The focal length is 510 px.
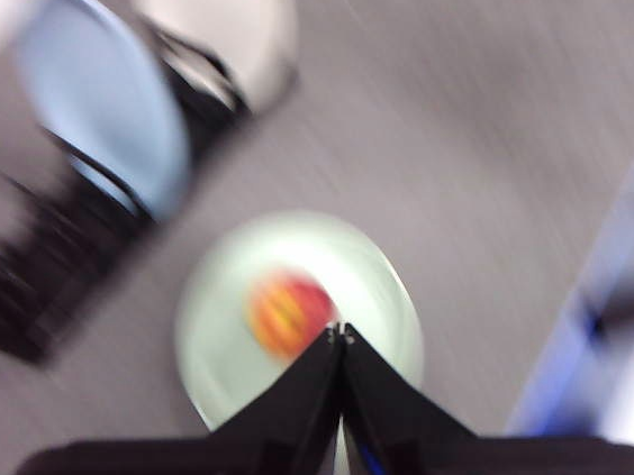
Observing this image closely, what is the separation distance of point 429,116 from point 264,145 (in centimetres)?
18.1

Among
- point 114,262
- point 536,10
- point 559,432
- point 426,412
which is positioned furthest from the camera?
point 536,10

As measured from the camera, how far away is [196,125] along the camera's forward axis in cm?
57.1

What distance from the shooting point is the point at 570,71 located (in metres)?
0.535

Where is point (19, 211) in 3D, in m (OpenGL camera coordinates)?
(-0.320, 0.028, -0.569)

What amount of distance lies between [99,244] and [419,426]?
491 mm

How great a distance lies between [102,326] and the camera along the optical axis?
0.493 meters

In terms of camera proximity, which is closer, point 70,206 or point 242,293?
point 242,293

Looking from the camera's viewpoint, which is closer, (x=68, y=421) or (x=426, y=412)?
(x=426, y=412)

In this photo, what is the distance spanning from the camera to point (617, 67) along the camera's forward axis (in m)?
0.527

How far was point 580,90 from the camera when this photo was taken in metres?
0.523

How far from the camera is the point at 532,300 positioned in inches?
17.11

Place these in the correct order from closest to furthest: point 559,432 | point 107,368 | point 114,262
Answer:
1. point 559,432
2. point 107,368
3. point 114,262

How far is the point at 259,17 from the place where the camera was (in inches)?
20.48

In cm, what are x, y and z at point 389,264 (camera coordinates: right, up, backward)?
(6.6, -2.5, -45.9)

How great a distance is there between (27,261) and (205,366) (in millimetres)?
226

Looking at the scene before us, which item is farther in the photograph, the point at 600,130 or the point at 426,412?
the point at 600,130

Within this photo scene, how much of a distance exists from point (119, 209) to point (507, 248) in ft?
1.238

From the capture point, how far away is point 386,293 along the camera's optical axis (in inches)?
17.68

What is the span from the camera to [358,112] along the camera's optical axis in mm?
559

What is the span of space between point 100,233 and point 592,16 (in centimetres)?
58.0

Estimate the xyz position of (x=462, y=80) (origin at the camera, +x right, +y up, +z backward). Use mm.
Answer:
(160, 173, -555)

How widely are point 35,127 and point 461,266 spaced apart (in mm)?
521
